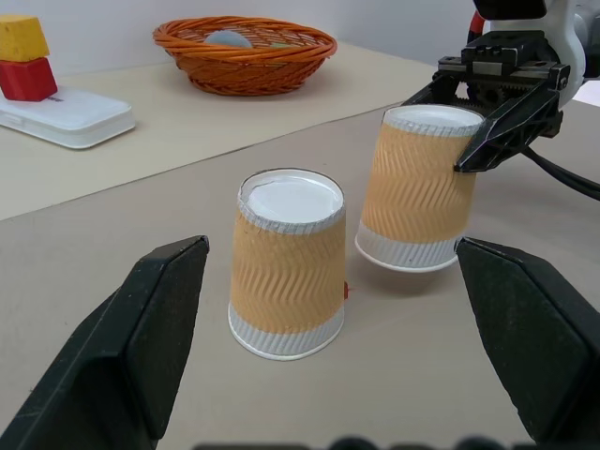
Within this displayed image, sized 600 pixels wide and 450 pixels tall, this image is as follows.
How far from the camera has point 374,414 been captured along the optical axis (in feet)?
0.59

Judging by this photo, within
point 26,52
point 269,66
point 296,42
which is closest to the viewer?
point 26,52

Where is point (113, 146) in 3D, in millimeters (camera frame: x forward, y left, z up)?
(403, 204, 88)

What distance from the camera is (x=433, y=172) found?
0.20 metres

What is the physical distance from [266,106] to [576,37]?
1.216 feet

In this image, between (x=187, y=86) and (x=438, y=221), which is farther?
(x=187, y=86)

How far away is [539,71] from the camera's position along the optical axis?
0.684 ft

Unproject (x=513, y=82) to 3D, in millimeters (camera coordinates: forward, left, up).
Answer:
(222, -129, 87)

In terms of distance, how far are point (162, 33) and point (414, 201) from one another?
1.621ft

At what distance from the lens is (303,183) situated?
191mm

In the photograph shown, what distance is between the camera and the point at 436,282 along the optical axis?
0.26m

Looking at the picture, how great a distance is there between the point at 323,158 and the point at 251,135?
99 mm

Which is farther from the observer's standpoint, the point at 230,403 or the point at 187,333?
the point at 230,403

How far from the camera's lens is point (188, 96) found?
1.775ft

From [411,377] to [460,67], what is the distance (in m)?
0.20

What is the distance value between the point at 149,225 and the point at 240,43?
0.38 meters

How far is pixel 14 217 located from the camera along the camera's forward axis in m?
0.30

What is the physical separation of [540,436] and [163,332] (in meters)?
0.07

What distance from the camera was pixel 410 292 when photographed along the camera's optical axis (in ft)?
0.81

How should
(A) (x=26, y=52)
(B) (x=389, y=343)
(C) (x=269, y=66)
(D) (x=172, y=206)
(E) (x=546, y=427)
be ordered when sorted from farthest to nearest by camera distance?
1. (C) (x=269, y=66)
2. (A) (x=26, y=52)
3. (D) (x=172, y=206)
4. (B) (x=389, y=343)
5. (E) (x=546, y=427)

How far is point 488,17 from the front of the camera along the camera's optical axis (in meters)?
0.23

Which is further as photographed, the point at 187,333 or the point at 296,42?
the point at 296,42

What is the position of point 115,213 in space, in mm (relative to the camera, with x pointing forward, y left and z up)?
(306, 153, 11)
